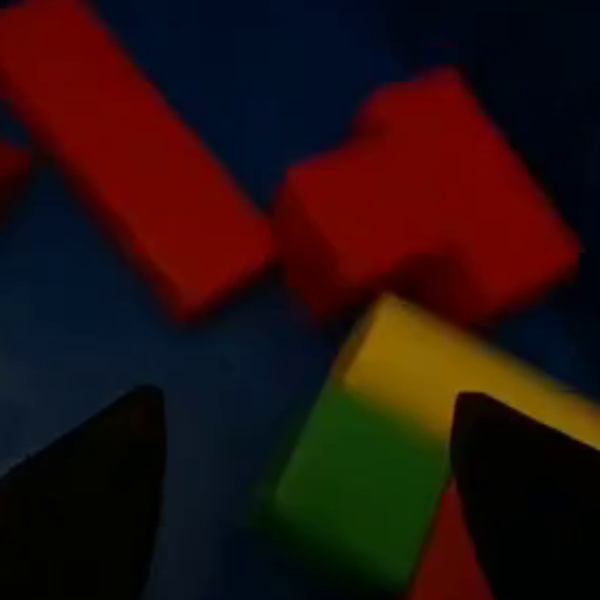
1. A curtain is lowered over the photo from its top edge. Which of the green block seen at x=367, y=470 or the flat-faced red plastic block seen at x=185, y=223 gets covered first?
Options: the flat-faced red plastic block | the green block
the flat-faced red plastic block
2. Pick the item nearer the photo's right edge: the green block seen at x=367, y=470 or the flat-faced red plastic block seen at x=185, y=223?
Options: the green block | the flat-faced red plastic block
the green block
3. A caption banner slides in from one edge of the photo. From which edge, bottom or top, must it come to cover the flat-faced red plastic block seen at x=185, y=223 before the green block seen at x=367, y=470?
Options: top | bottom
top
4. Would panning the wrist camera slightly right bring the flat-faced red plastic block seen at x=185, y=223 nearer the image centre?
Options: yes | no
no
